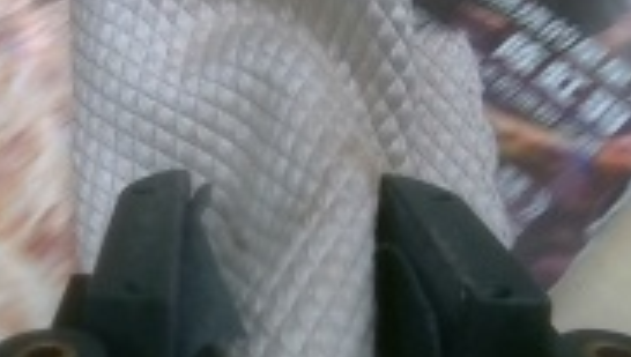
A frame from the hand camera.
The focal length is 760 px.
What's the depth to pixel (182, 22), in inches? About 4.4in
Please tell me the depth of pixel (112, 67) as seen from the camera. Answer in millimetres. About 110mm
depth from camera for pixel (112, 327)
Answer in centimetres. About 6.7cm
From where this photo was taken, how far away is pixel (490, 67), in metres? About 0.142m
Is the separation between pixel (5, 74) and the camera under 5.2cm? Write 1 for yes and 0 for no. 0
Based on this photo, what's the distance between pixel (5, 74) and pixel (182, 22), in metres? About 0.036m
